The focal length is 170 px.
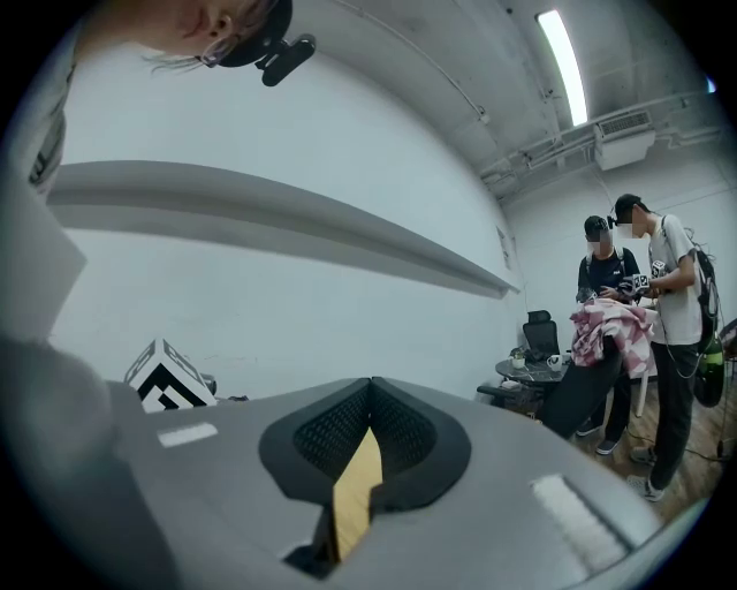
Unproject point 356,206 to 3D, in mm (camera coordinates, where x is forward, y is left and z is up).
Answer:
(549, 46, 286)

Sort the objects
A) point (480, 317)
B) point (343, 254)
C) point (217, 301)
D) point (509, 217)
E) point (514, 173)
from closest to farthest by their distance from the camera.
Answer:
point (217, 301)
point (343, 254)
point (480, 317)
point (514, 173)
point (509, 217)

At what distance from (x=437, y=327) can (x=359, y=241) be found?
639 mm

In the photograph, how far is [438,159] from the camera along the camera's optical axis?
1.12 meters

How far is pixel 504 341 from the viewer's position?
1708 millimetres

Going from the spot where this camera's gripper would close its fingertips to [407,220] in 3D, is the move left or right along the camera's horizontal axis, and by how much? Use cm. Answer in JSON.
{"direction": "right", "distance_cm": 16.3}

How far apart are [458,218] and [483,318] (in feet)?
2.94

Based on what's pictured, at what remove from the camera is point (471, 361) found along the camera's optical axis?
1.14m

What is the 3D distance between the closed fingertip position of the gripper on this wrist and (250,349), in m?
0.49

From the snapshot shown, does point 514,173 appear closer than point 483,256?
No

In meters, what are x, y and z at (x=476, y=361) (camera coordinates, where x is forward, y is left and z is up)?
(1.184, -0.829, -0.542)

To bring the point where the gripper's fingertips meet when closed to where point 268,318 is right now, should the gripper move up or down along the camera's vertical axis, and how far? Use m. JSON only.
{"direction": "down", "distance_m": 0.029}

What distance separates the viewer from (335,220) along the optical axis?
62.1cm

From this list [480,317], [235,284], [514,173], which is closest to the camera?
[235,284]

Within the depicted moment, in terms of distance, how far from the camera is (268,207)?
51.5 centimetres

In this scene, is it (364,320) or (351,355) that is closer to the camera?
(351,355)

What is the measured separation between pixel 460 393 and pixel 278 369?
1122 mm

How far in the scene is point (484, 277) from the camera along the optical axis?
136.6cm

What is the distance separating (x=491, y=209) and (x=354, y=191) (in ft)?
6.90

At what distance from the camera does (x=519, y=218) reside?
209.1 cm

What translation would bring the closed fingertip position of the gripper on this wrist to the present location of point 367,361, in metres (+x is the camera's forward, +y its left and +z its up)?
(0.551, 0.001, -0.221)

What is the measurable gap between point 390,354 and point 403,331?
0.13 metres

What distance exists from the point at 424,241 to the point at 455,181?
92.3cm

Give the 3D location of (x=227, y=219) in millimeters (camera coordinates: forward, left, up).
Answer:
(447, 463, 235)

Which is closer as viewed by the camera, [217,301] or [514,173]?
[217,301]

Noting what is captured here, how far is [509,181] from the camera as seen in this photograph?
187.6cm

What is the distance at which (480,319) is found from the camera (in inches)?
52.47
